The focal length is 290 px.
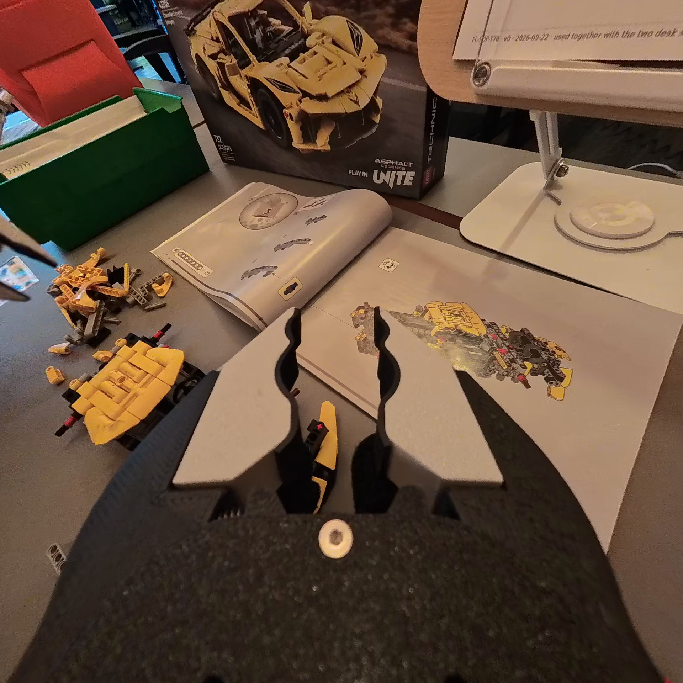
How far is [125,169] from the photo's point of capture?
426mm

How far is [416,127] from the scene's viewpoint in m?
0.290

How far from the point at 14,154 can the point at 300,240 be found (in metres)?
0.570

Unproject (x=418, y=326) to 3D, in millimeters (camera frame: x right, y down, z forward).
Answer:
(66, -13, 245)

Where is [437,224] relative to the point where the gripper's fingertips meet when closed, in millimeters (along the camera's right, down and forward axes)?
(108, -116, 168)

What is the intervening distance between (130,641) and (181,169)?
60.2cm

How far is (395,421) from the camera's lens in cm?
7.6

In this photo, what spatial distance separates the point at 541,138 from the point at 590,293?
0.137 metres

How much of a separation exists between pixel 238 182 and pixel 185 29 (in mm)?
175

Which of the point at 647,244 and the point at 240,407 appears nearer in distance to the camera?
the point at 240,407

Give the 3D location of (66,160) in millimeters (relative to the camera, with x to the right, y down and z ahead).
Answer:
(-362, -237, 377)

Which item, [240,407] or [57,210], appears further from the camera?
[57,210]

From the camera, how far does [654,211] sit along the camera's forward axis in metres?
0.263

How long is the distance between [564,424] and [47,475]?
0.389m

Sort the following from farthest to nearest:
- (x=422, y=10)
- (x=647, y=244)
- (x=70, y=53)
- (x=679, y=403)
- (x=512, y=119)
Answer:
(x=512, y=119)
(x=70, y=53)
(x=647, y=244)
(x=422, y=10)
(x=679, y=403)

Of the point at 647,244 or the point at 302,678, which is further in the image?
the point at 647,244

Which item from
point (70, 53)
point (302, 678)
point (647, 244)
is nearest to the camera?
point (302, 678)

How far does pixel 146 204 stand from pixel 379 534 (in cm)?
59.7

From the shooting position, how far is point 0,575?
19.6 cm

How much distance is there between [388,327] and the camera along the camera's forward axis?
117 mm

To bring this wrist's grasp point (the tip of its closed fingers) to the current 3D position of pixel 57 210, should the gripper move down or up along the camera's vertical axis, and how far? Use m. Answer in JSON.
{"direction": "up", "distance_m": 0.167}

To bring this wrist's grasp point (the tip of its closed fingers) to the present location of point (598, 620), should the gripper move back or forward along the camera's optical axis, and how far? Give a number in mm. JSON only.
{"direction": "back", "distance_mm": 108}

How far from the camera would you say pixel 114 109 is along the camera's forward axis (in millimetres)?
524

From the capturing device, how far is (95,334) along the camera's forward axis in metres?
0.306

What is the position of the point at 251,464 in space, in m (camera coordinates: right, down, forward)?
(-0.020, 0.028, 0.065)

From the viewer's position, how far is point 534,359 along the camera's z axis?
0.693 ft

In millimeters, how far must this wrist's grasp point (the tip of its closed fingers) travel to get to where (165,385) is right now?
122
